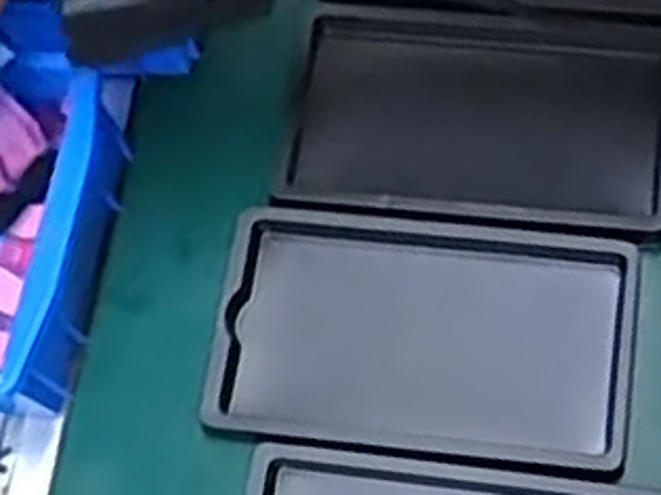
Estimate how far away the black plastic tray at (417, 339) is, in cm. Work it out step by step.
Opposite edges: (218, 308), (633, 353)
Real size ~ 16.4 cm
Size in the image = sqrt((633 - 218)**2 + (353 - 308)**2) = 417 px
Focal length ~ 1270 px
Distance from the camera = focal length * real size / size in the image = 1270 * 16.4 / 417 = 49.9 cm
